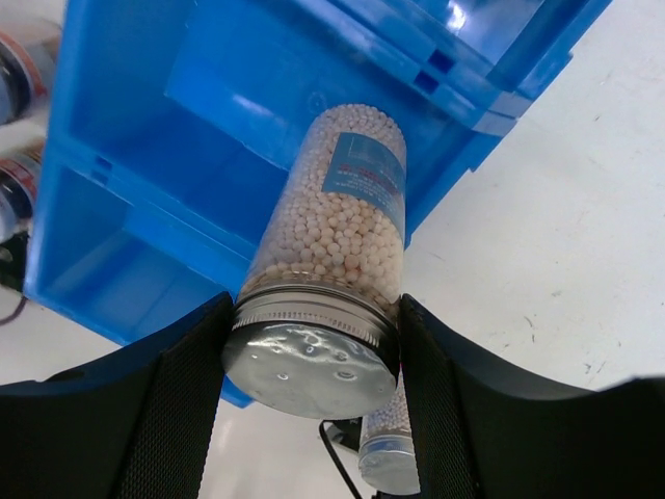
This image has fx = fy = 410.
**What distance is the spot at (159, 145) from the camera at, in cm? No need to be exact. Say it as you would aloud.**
Twenty-eight centimetres

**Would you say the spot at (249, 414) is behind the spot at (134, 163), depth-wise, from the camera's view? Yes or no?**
Yes

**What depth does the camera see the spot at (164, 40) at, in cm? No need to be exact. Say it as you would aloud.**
Twenty-eight centimetres

